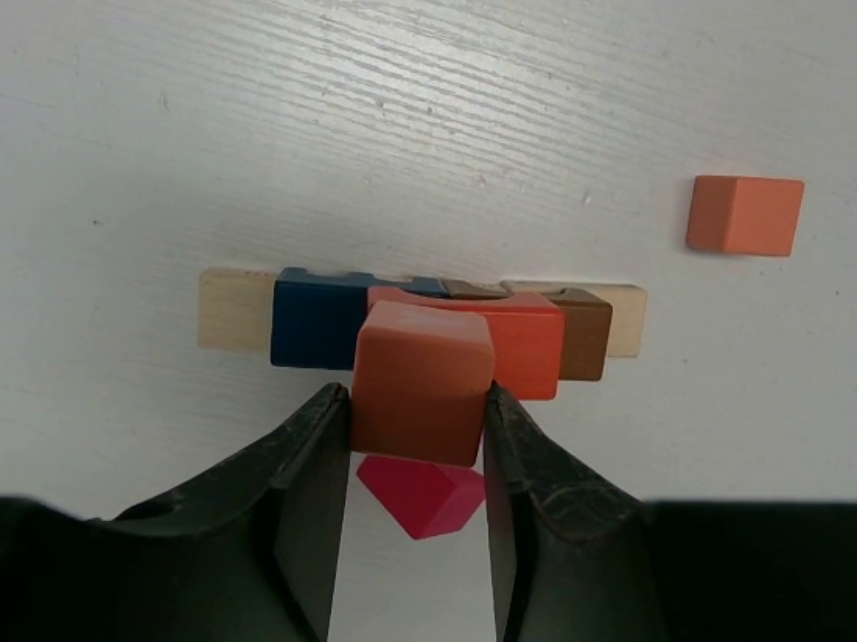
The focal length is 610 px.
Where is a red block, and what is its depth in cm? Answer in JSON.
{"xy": [420, 496], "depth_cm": 25.3}
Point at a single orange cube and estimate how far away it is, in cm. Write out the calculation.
Location: (745, 213)
Edges: (742, 256), (747, 176)
Span in the image = sqrt((747 - 742)**2 + (256 - 176)**2) = 80 px
Actual span ~ 3.0 cm
Depth = focal length * actual span / span in the image = 610 * 3.0 / 80 = 22.9 cm
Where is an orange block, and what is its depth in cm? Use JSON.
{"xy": [526, 348], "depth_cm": 18.6}
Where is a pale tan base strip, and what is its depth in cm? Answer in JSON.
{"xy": [235, 308], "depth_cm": 23.2}
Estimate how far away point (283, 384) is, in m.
0.26
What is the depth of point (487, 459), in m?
0.13
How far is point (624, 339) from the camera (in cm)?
25.6
